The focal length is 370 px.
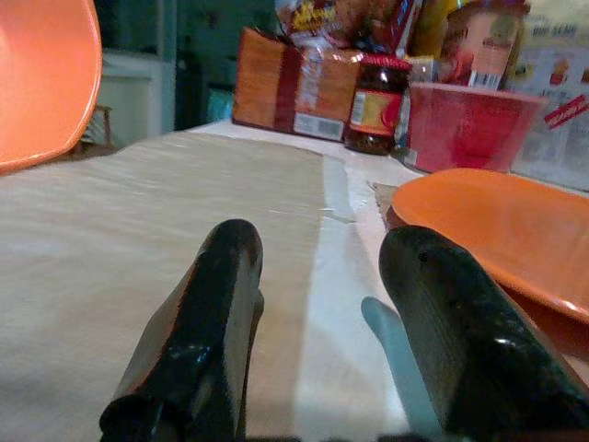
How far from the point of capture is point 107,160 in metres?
0.251

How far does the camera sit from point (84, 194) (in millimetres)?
188

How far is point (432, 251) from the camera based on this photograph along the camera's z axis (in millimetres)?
81

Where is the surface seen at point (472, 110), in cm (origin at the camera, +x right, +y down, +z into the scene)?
(15.9, -9.4, 33.4)

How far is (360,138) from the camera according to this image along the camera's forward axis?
0.446 metres

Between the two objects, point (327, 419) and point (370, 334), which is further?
point (370, 334)

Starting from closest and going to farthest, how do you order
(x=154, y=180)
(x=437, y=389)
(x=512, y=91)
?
(x=437, y=389), (x=154, y=180), (x=512, y=91)

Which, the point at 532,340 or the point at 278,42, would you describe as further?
the point at 278,42

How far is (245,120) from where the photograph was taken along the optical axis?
0.521m

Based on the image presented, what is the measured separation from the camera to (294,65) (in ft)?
1.561

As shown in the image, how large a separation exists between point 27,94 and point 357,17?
0.364 m

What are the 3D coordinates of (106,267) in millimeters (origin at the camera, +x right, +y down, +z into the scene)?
(-64, 18, 127)

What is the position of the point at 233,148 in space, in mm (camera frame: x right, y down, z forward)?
(-57, -62, 349)

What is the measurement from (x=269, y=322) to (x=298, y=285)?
0.025 metres

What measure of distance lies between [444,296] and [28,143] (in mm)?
248

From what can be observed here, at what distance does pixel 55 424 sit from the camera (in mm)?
76

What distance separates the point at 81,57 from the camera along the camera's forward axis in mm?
249

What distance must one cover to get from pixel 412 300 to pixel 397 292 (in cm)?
1.3

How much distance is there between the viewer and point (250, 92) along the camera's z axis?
19.83 inches

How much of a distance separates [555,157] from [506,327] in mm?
446

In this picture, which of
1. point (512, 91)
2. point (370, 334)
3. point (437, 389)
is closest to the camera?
point (437, 389)

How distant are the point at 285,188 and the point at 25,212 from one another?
0.477 feet

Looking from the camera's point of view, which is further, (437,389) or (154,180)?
(154,180)
